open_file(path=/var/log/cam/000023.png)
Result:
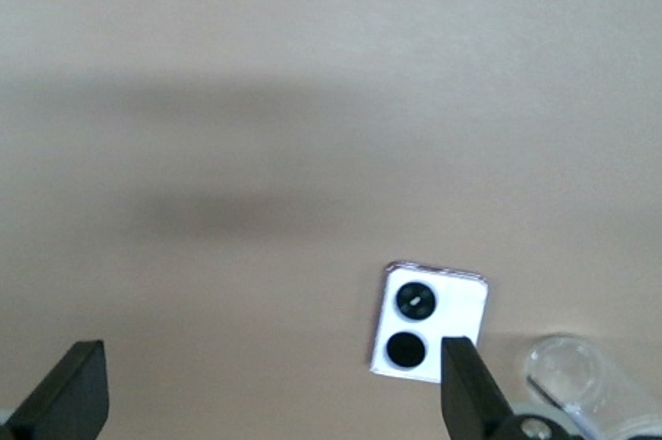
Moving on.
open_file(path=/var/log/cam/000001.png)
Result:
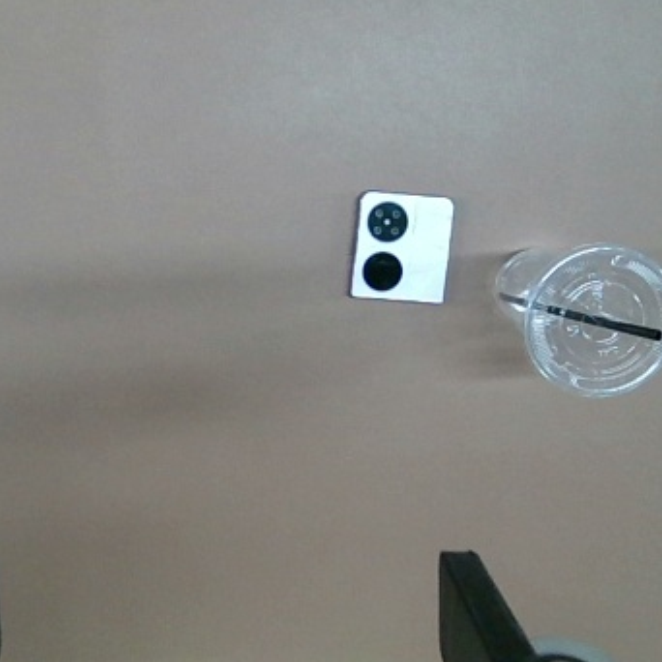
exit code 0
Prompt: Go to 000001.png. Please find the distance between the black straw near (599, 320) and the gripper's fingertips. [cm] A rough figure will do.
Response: ~38 centimetres

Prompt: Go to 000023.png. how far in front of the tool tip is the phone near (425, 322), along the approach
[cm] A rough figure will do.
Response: ~25 centimetres

